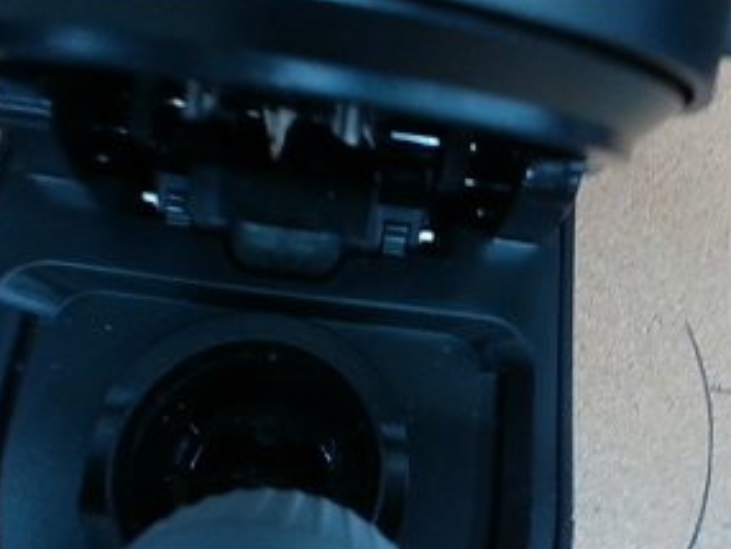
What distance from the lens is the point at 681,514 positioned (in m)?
0.41

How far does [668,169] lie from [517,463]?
38.2 cm

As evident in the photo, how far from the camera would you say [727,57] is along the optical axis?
0.52 m

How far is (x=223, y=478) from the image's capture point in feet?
0.58

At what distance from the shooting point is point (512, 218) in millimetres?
153

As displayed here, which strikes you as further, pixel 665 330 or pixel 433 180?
pixel 665 330

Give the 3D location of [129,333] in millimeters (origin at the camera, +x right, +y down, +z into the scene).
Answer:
(-47, 12, 157)

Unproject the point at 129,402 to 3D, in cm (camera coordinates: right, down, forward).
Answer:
(-4.3, 2.3, 14.5)

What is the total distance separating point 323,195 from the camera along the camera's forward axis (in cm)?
12.9

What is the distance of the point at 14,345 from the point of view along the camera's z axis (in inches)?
5.95

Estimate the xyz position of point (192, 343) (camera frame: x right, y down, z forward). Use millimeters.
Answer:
(-32, 13, 149)

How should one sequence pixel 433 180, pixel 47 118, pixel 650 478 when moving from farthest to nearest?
pixel 650 478 → pixel 433 180 → pixel 47 118

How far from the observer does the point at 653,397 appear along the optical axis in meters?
0.43

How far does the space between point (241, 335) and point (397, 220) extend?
0.123 ft

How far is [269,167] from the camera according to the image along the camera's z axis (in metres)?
0.13

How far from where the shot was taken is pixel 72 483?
14.6 centimetres

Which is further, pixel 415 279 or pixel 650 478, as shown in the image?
pixel 650 478

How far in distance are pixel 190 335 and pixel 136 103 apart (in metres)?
0.05

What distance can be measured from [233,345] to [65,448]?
0.117ft

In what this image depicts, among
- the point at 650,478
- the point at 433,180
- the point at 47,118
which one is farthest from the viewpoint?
the point at 650,478

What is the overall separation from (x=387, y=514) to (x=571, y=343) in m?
0.05

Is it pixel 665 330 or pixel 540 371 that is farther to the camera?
pixel 665 330

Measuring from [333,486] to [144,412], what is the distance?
0.05 metres
